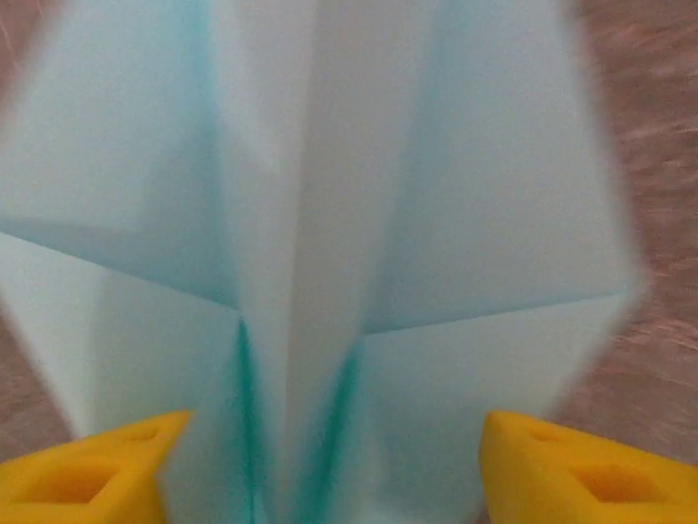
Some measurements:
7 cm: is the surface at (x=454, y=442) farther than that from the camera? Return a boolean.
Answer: true
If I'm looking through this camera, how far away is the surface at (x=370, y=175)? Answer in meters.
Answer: 0.114 m
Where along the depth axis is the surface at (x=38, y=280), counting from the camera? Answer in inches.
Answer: 4.5 in
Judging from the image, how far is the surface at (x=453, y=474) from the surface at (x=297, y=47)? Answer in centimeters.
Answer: 10.6 cm
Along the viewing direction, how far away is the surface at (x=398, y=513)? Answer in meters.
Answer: 0.107 m
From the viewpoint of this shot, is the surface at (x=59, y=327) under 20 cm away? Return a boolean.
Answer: true
